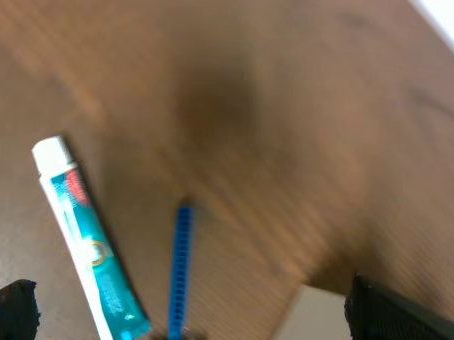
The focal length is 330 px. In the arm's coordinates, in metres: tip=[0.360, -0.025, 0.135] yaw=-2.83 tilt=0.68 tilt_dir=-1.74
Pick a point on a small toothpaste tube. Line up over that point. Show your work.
Small toothpaste tube: pixel (121, 323)
Spot straight below the gripper: (113, 254)
Offset right in the image ≈ 0.007 m
Offset up in the image ≈ -0.046 m
Image right, in the arm's axes = (cos(yaw), sin(yaw)) = (cos(-2.83), sin(-2.83)) = (-0.952, -0.307)
Image up, in the arm's axes = (-sin(yaw), cos(yaw)) = (0.307, -0.952)
Move = offset right · image right + offset up · image up = 0.007 · (-0.952, -0.307) + (-0.046) · (0.307, -0.952) = (-0.021, 0.042) m
Target = tip + move = (0.360, -0.025) + (-0.021, 0.042) = (0.339, 0.017) m
Distance to move = √((-0.021)² + 0.042²) = 0.047 m
Already lined up (within 0.02 m)? 0.047 ≥ 0.02, so no
